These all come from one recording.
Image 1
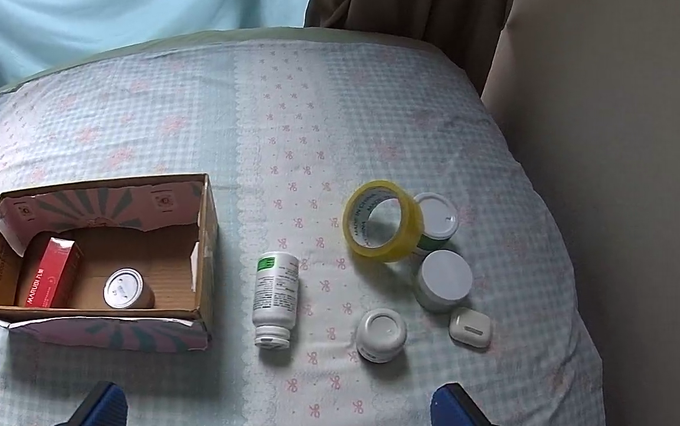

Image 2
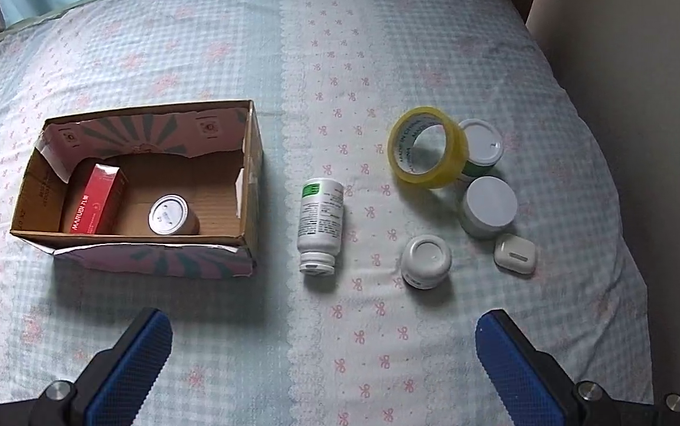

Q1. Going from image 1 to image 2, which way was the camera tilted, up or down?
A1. Down.

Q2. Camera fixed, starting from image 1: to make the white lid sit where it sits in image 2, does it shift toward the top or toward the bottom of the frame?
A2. Toward the top.

